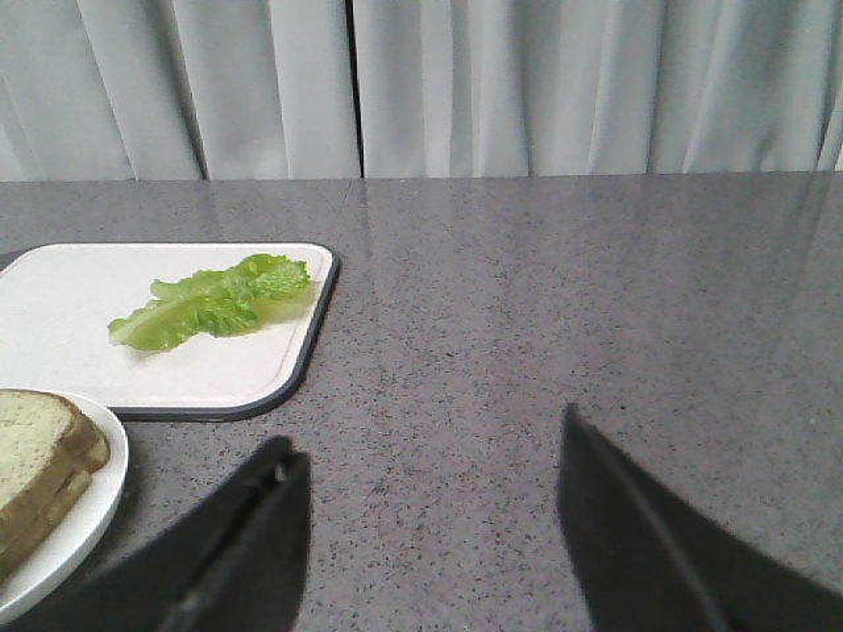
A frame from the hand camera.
Does a 400 mm forward stroke of the gripper carry the fingertips past the plate near x=77, y=533? Return a boolean.
true
Would the gripper be moving toward the plate near x=77, y=533 if it traveled left? Return a boolean.
true
Express, in the camera's frame, the shift needed to bring the plate near x=77, y=533 to the location of the bread near x=54, y=447: left/right, up/down, forward/back. I need it in mm. A rough figure will do. Positive means right and up and forward.
-21, +41, +17
